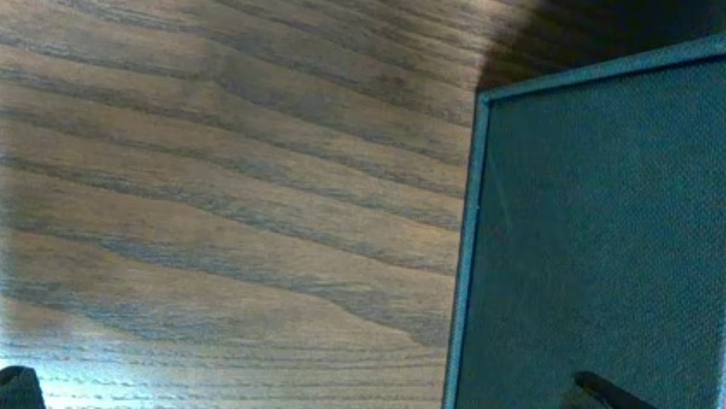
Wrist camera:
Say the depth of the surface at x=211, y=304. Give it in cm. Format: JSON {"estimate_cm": 14.8}
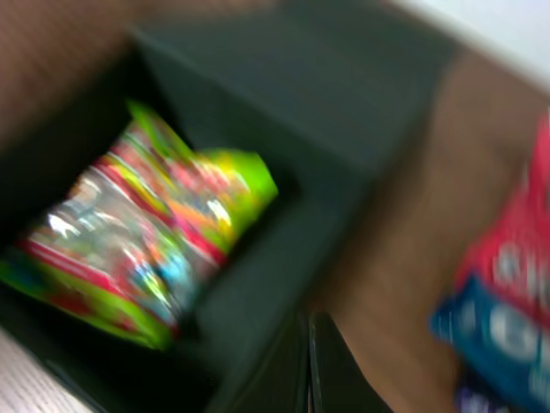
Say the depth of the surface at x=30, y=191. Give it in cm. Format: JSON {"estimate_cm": 26.1}
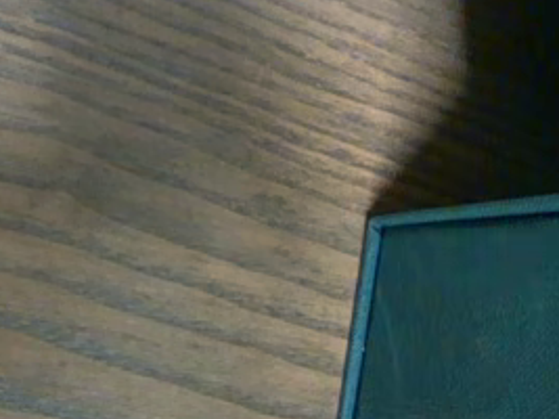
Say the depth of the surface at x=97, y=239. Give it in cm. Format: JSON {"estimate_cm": 15.4}
